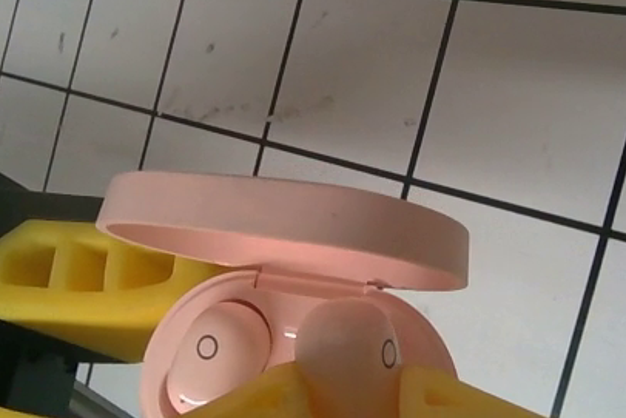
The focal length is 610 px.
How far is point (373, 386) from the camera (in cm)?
8.3
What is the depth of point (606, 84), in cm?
27.7
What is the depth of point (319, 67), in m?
0.357
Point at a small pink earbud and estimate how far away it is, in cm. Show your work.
Location: (346, 364)
Opposite edges: (301, 370), (398, 370)
Size in pixels = 398 - 301 = 97 px
Physical size ~ 1.4 cm
Depth = focal length * physical size / size in pixels = 610 * 1.4 / 97 = 8.8 cm
